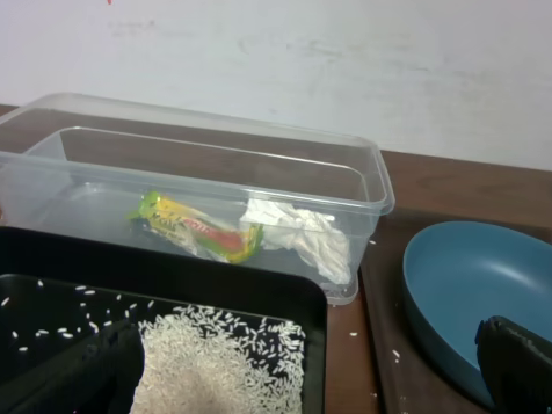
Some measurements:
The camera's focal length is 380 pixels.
Fingertips: closer than 20 cm to the blue plate at pixel column 484, row 273? Answer yes or no. No.
